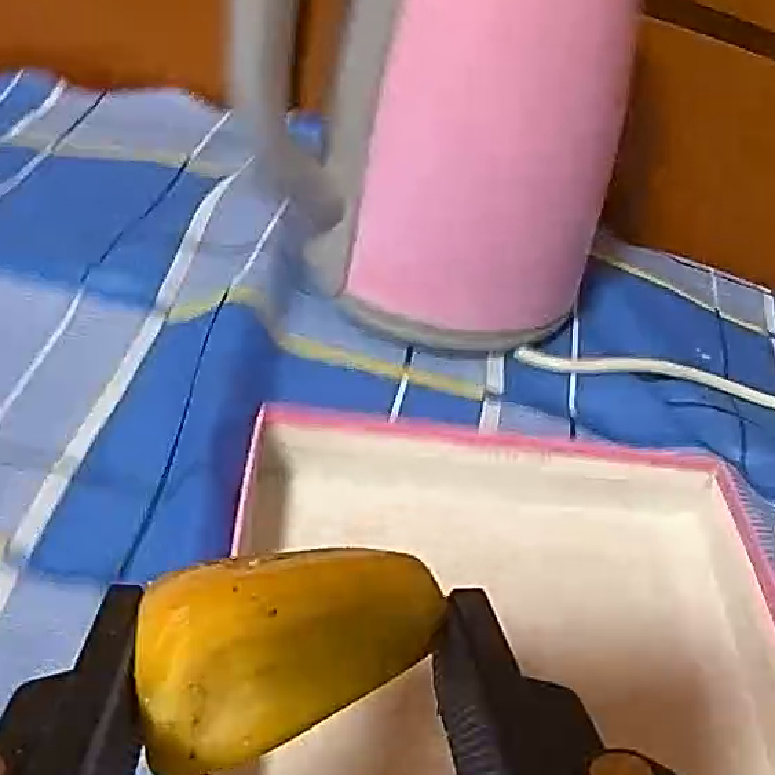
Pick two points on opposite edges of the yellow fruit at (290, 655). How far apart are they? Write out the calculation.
Physical size ≈ 2.3 cm
Edge pixels: (275, 555), (302, 730)
Size in pixels = √((302 − 275)² + (730 − 555)²) = 177 px
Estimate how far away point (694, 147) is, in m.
0.483
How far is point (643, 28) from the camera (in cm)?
45.4
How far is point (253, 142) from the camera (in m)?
0.333
